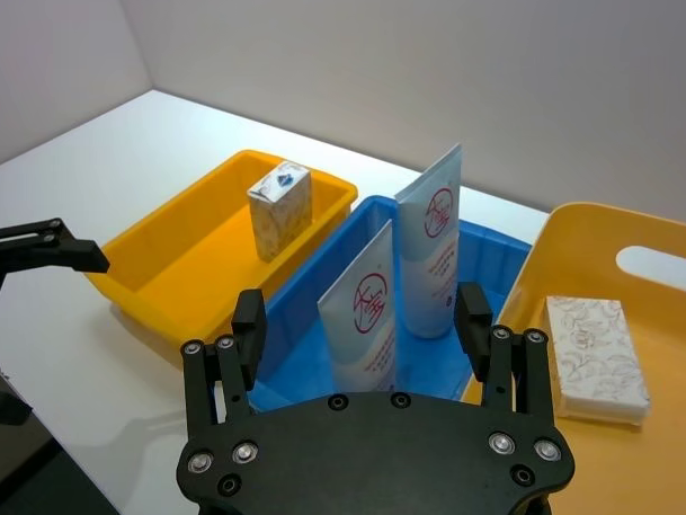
Which is closer to where the photo was taken from, the spot at pixel (18, 126) or the spot at pixel (630, 473)?
Answer:
the spot at pixel (630, 473)
Straight-line distance, the flat patterned pack @ (596, 356) to the spot at pixel (543, 256)? I need it in cm. No need to be exact. Write numbers in words.
Answer:
nine centimetres
Is the flat patterned pack @ (596, 356) set back farther from the camera than the spot at pixel (381, 160)?
Answer:
nope
How distant is the spot at pixel (644, 440) from the spot at pixel (381, 160)? I need it in cm. No need to be exact. Write numbers in words.
Answer:
forty-four centimetres
Depth-wise, the spot at pixel (391, 484) or the spot at pixel (543, 256): which comes first?
Answer:
the spot at pixel (391, 484)
What's the z-distance of the spot at pixel (644, 440) from the camera? I need it in cm. No need to be exact. Write numbers in words.
Answer:
thirty-three centimetres
Depth estimate for the spot at pixel (139, 437), please. I need it in cm. No need to be exact. Write numbers in words.
Answer:
thirty-seven centimetres
How distant is the spot at pixel (139, 437) from the spot at pixel (391, 484)? I need it in cm. No need to be exact. Write numbers in words.
Answer:
thirty-four centimetres
